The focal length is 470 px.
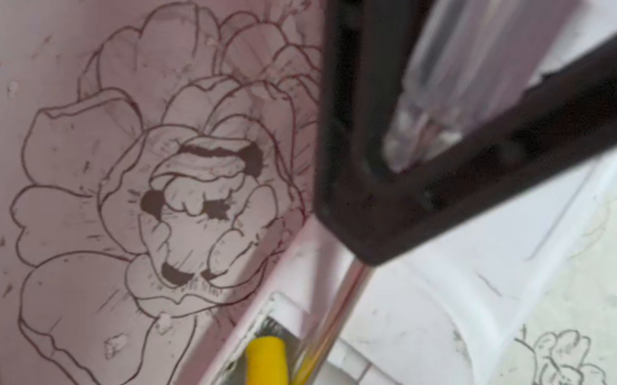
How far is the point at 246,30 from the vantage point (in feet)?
0.448

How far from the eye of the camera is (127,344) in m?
0.130

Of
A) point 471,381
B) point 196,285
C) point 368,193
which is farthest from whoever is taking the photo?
point 196,285

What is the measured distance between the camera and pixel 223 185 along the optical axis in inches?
5.21

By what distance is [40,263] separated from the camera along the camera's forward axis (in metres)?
0.137

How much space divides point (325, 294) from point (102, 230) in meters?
0.065

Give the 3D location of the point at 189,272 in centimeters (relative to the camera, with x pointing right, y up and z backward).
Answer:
(-3.1, -2.1, -13.1)

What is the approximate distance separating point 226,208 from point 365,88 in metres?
0.075

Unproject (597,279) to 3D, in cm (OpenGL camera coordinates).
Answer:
(7.7, -2.2, -11.5)

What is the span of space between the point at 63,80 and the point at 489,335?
0.129 m

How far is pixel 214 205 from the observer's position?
0.433ft

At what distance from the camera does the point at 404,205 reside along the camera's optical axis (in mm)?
68

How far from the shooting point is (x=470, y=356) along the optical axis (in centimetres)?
10.1

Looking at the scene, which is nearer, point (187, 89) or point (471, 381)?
point (471, 381)

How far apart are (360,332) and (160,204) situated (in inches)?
2.53

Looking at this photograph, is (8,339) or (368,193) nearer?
(368,193)

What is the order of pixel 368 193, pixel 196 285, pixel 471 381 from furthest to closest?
pixel 196 285 → pixel 471 381 → pixel 368 193

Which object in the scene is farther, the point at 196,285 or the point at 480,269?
the point at 196,285

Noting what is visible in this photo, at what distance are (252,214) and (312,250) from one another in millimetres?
26

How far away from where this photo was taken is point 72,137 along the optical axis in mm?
140

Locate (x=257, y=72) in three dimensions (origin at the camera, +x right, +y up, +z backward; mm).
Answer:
(-13, 30, -135)

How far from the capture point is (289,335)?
114mm
